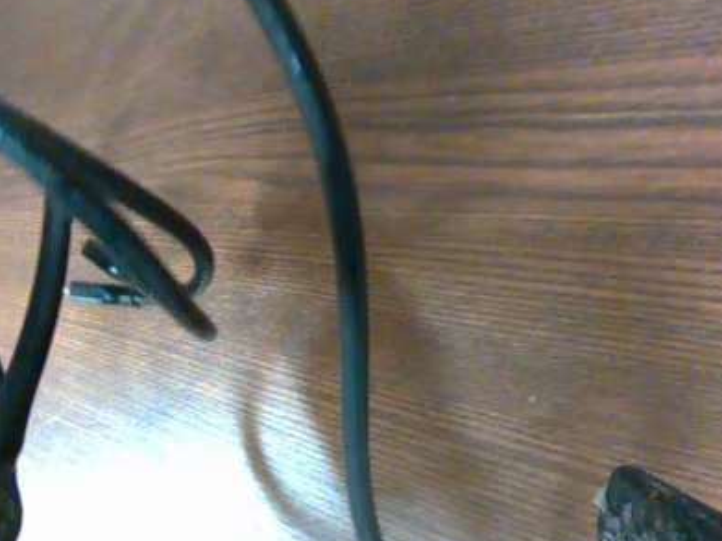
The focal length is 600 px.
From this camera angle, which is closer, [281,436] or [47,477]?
[281,436]

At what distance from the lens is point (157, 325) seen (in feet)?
0.827

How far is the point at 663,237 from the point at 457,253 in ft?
0.177

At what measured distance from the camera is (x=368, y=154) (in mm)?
204

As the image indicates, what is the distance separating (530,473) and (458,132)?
100mm

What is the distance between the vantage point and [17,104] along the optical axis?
0.376 meters

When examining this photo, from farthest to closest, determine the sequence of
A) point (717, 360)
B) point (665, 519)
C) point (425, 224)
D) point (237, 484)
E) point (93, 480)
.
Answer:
point (93, 480) → point (237, 484) → point (425, 224) → point (717, 360) → point (665, 519)

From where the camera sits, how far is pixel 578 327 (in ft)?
0.514

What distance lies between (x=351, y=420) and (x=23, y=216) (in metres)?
0.265

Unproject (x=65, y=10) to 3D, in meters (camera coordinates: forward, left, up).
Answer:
(0.361, 0.185, 0.163)

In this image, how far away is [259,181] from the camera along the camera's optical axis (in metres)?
0.232

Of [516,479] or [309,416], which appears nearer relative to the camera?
[516,479]

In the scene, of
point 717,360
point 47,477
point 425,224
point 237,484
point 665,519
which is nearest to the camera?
point 665,519

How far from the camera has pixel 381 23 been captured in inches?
8.36

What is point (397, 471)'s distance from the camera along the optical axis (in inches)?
6.97

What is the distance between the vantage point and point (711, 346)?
0.459 feet

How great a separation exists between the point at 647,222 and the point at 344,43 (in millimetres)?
125

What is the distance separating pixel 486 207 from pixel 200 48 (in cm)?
16.8

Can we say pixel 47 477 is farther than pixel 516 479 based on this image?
Yes

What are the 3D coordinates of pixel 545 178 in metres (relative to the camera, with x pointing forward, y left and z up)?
(0.168, -0.050, 0.025)

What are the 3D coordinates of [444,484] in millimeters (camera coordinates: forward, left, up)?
(169, -23, -60)

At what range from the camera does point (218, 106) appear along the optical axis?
256mm
